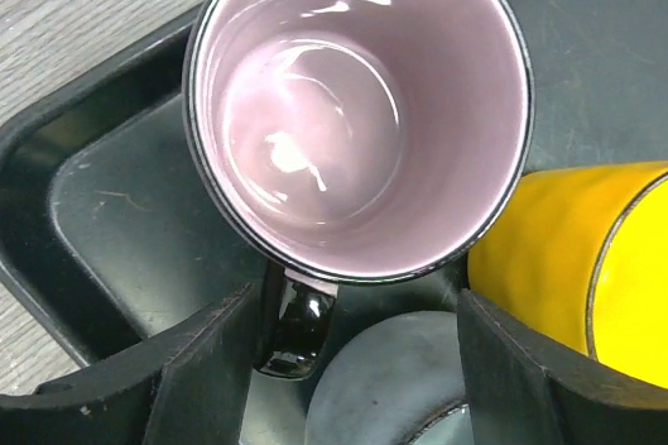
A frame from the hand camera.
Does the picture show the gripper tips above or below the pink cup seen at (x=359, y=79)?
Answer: Below.
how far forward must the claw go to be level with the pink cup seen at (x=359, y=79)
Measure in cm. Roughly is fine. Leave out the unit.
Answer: 6
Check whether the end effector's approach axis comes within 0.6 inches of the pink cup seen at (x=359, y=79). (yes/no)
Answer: No.
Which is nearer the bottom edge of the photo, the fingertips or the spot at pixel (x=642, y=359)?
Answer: The spot at pixel (x=642, y=359).
